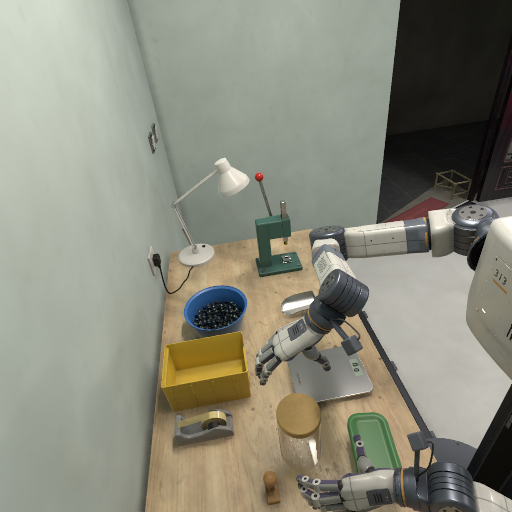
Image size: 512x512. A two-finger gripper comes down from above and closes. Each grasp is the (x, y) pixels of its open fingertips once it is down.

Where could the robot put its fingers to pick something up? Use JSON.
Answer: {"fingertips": [[260, 485], [282, 480]]}

